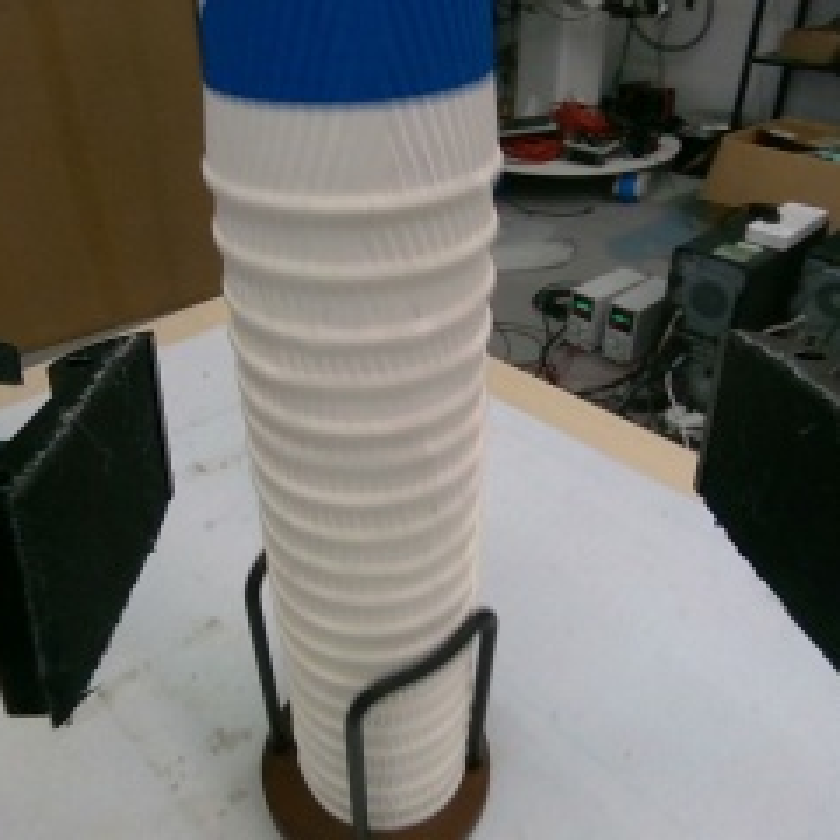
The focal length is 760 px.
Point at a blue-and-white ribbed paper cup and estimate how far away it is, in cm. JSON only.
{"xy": [351, 145], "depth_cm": 16.4}
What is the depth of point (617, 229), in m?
2.639
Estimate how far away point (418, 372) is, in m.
0.198
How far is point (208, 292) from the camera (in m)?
2.291
